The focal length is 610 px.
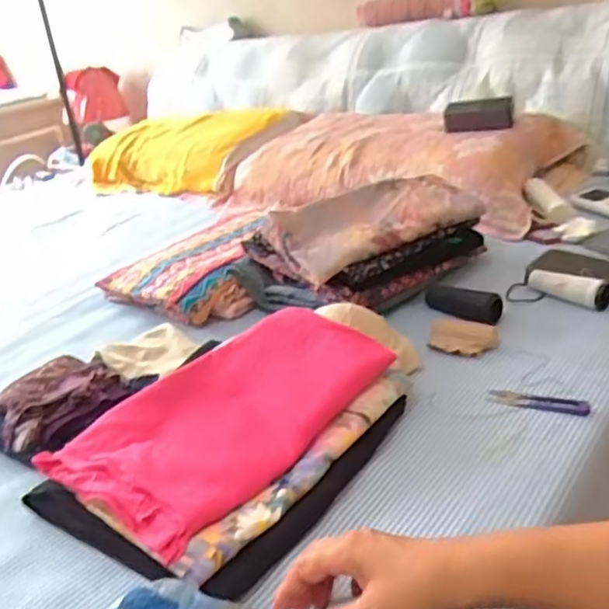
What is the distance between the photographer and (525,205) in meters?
1.030

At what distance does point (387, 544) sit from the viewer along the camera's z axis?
40.4cm

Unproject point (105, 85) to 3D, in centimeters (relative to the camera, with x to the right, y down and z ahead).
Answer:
(-78.9, -86.6, 243.2)

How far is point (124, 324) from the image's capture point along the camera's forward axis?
94.4 cm

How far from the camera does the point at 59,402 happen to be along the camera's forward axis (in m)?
0.663

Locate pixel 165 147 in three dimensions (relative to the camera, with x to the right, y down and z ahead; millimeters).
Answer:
(-372, -422, 1646)

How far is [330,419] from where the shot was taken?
0.620 meters

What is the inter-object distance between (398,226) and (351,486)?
41.0 centimetres

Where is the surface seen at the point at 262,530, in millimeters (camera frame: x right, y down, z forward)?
(-35, 188, 511)

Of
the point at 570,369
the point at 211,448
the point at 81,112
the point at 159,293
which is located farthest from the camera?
the point at 81,112

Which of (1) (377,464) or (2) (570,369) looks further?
(2) (570,369)

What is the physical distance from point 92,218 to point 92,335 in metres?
0.717

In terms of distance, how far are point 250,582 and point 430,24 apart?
1.337 meters

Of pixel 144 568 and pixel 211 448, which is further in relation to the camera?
pixel 211 448

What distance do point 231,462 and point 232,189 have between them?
940 mm

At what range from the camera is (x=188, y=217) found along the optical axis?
1.406m

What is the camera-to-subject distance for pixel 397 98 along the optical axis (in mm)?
1490

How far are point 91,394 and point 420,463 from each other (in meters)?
0.362

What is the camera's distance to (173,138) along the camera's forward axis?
1645 mm

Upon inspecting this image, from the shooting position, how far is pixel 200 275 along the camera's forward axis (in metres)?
0.900

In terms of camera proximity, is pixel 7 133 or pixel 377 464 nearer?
pixel 377 464

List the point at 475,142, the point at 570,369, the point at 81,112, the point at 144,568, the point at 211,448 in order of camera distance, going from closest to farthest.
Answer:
the point at 144,568 < the point at 211,448 < the point at 570,369 < the point at 475,142 < the point at 81,112

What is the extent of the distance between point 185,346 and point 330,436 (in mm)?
287
